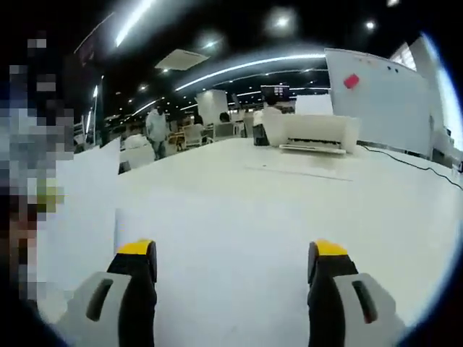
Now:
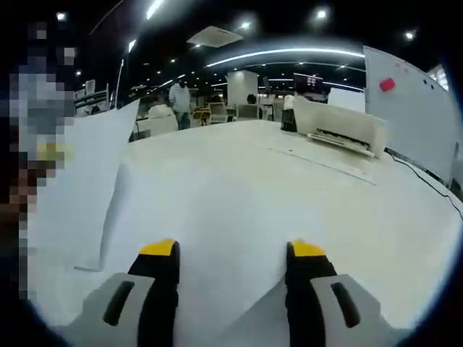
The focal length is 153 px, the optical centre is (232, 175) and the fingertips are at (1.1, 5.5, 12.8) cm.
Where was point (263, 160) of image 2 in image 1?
[239, 180]
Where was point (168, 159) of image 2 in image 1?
[151, 191]
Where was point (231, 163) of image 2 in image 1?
[209, 188]
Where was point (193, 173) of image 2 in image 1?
[176, 202]
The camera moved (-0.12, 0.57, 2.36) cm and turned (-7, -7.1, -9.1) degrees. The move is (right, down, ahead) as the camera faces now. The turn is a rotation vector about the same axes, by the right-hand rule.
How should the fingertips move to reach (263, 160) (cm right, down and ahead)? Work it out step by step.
In image 1: (239, 180)
Lens distortion: small
Without the rotation = (239, 180) rotated by (7, 7.1, 9.1) degrees = (259, 164)
Parallax in x = 259 - 263 = -4 px, too small to triangulate
Estimated depth ≈ 30.5 cm
Right of the camera ≈ 6.4 cm
Down from the camera ≈ -3.1 cm
Offset = (right, down, depth) - fingertips = (6.4, -3.1, 30.5) - (1.1, 5.5, 12.8) = (5.3, -8.6, 17.7) cm
Would closing now pinch that exact spot? no
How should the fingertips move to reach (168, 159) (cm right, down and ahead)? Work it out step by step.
In image 1: (151, 191)
Lens distortion: small
Without the rotation = (151, 191) rotated by (7, 7.1, 9.1) degrees = (174, 161)
Parallax in x = 174 - 168 = 6 px, too small to triangulate
Estimated depth ≈ 32.0 cm
Right of the camera ≈ -14.1 cm
Down from the camera ≈ -3.7 cm
Offset = (right, down, depth) - fingertips = (-14.1, -3.7, 32.0) - (1.1, 5.5, 12.8) = (-15.2, -9.2, 19.2) cm
Would closing now pinch that exact spot? no
